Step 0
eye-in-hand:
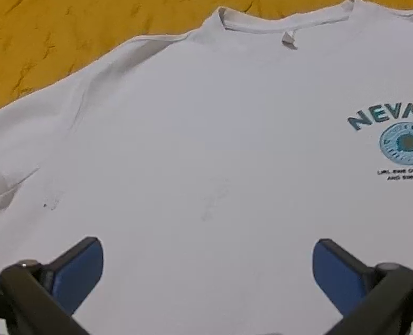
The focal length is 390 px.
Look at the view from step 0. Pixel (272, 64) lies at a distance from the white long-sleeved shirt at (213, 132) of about 10.9 centimetres.
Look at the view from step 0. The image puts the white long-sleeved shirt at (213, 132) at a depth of 35.2 centimetres.
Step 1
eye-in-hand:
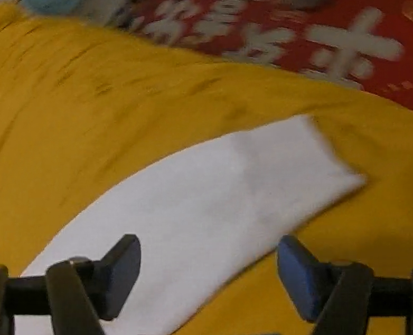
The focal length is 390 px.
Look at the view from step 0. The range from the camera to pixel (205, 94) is 39.2 centimetres.
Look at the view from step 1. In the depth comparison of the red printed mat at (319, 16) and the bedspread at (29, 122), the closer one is the bedspread.
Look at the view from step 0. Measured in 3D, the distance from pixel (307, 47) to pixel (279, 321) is 29.5 centimetres.
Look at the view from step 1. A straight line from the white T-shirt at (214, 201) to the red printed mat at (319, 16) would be 96.5 centimetres long.
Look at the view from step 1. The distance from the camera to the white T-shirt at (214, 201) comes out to 24.9 centimetres.
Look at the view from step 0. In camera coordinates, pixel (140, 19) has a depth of 55.8 centimetres.
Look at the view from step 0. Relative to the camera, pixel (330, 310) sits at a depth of 21.5 centimetres.
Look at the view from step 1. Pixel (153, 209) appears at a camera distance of 27.5 centimetres.
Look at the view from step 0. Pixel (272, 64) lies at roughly 40.1 centimetres from the camera.
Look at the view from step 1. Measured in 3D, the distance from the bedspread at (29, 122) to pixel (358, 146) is 46.6 centimetres.
